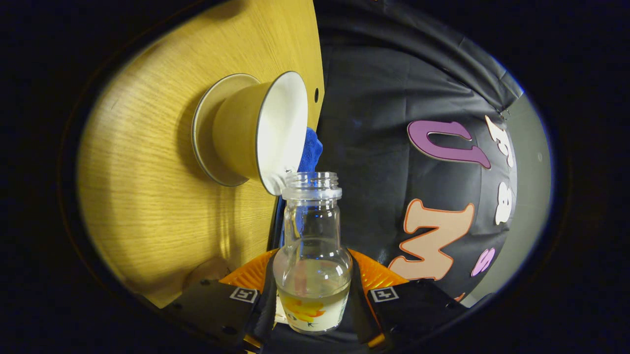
front-most of the cloth wall @ column 384, row 147, the blue towel @ column 310, row 150:
The blue towel.
range to the surface at column 438, row 161:
46 cm.
the surface at column 430, row 100 depth value:
52 cm.
the surface at column 384, row 164 z-depth:
52 cm.
farther target (the surface at column 285, row 255, the surface at column 357, row 218):
The surface at column 357, row 218.
